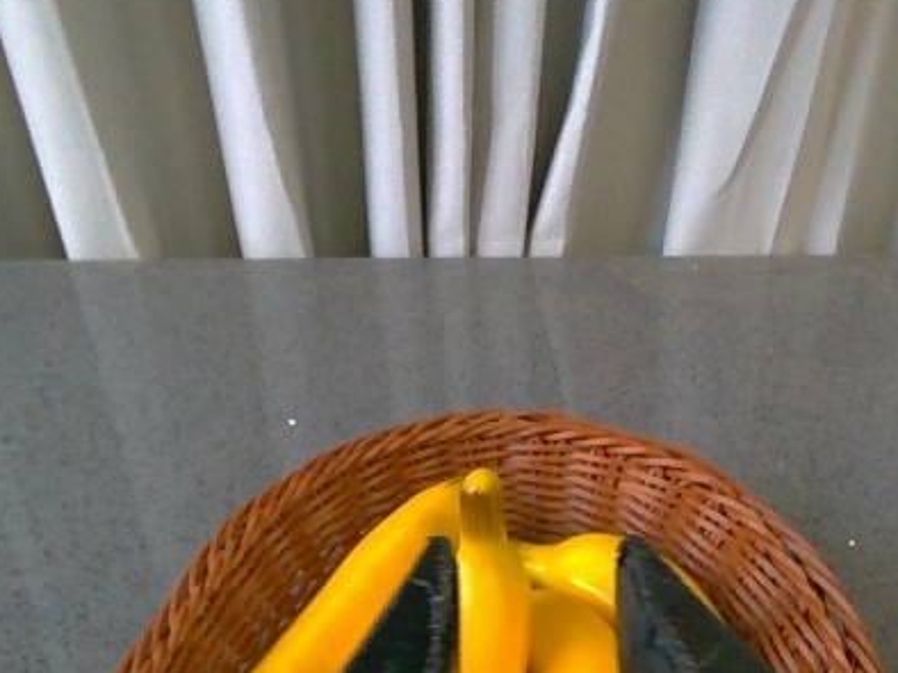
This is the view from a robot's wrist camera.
Would a 300 mm advance of the TCP along its approach vector fall short of the wicker basket at 545,446?
Answer:
No.
Sideways adjustment for the wicker basket at 545,446?
Answer:
For the wicker basket at 545,446: 27 mm right.
